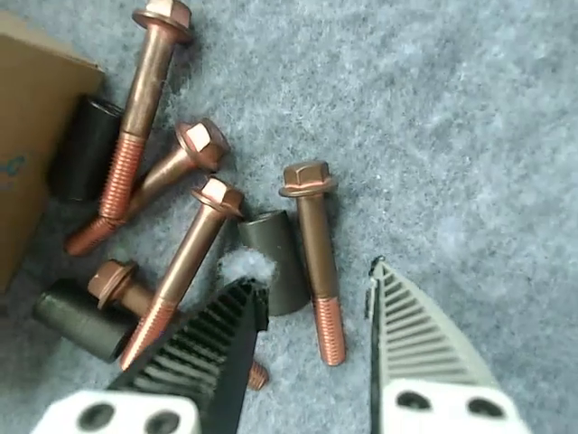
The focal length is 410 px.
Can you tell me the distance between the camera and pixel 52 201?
158 mm

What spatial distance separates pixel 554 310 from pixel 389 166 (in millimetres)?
77

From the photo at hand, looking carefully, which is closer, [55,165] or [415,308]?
[415,308]

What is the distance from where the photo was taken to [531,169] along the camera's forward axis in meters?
0.138

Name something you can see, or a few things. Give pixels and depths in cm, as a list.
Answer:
- copper bolt (312, 226): 13.8 cm

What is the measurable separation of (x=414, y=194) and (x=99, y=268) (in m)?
0.123

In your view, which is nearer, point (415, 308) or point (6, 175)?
point (415, 308)

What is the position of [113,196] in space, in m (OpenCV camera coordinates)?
(-0.059, -0.007, 0.137)

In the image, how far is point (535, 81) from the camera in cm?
13.4

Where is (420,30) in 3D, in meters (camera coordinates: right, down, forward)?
(0.043, -0.062, 0.135)

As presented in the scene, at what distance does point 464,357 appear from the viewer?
0.086 meters

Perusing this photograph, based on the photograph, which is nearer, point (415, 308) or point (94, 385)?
point (415, 308)

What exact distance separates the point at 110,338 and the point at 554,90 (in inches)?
6.89

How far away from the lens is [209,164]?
0.137 m

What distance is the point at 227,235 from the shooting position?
0.153m

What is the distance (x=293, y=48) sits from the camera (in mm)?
140

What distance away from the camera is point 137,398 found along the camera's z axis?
3.01 inches

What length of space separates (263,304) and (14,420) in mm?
138
